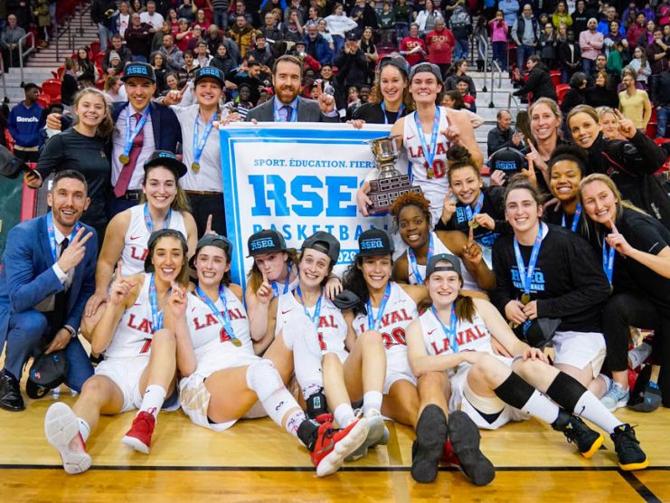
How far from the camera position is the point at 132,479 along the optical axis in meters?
3.07

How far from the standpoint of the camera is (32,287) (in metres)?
3.92

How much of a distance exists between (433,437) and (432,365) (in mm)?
547

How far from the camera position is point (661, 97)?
44.1ft

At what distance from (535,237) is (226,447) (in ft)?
6.53

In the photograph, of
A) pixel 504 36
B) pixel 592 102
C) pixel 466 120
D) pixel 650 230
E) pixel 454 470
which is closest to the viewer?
pixel 454 470

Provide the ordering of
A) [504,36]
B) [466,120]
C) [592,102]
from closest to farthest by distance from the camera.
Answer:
[466,120], [592,102], [504,36]

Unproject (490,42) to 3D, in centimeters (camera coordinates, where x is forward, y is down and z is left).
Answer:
(1572, -454, -339)

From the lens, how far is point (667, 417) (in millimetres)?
3908

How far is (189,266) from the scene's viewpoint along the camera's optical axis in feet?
14.1

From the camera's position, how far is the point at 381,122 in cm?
503

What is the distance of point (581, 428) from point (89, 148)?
11.1ft

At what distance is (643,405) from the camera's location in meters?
3.98

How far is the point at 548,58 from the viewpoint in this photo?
14.2 m

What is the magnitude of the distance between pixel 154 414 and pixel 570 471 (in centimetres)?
191

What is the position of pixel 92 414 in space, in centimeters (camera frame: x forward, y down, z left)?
(347, 77, 114)

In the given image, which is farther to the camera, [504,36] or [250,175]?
[504,36]

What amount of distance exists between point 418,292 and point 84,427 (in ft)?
6.01

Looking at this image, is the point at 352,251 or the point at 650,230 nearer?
the point at 650,230

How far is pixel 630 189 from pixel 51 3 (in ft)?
50.8

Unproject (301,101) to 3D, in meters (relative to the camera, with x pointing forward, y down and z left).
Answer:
(5.07, -1.04, 0.23)

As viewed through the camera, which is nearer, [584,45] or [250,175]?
[250,175]

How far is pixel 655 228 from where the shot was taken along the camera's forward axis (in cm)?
391
